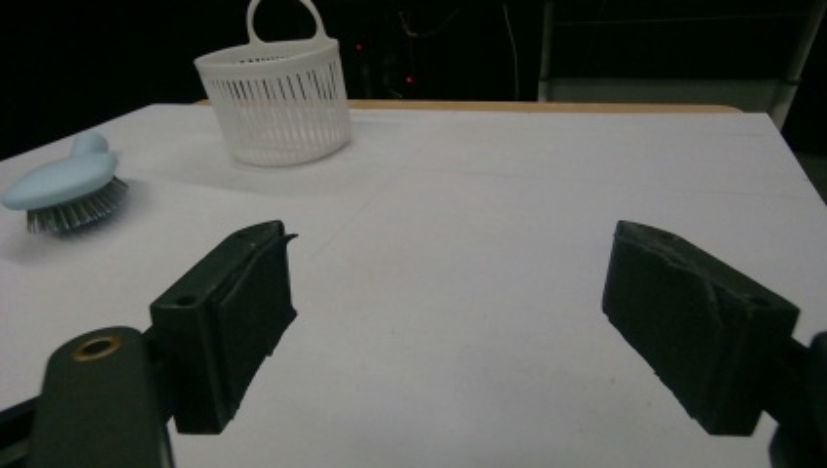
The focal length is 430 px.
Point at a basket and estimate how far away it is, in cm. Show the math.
Pixel: (277, 104)
Opposite edges: (212, 109), (337, 59)
Size in pixels = √((337 − 212)² + (109 − 59)²) = 135 px
Physical size ≈ 12.2 cm
Depth = focal length × physical size / size in pixels = 430 × 12.2 / 135 = 38.9 cm
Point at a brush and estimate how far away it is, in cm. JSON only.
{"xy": [63, 184], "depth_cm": 29.9}
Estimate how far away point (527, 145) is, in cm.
37.4
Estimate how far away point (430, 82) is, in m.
1.859
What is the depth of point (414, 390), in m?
0.177
